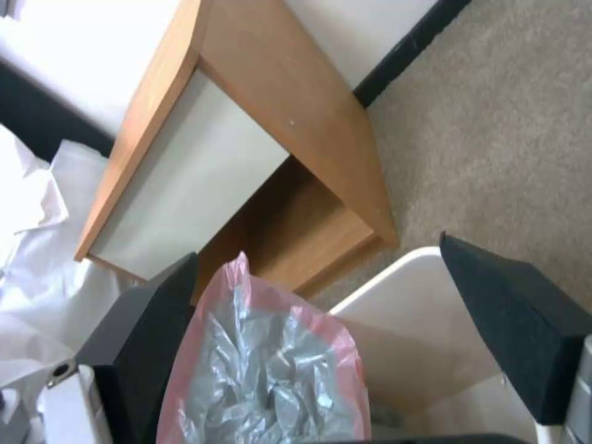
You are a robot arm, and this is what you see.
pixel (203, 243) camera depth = 512mm
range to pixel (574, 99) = 433mm
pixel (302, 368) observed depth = 288mm
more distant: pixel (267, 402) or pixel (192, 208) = pixel (192, 208)
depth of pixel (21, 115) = 643mm
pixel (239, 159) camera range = 410mm
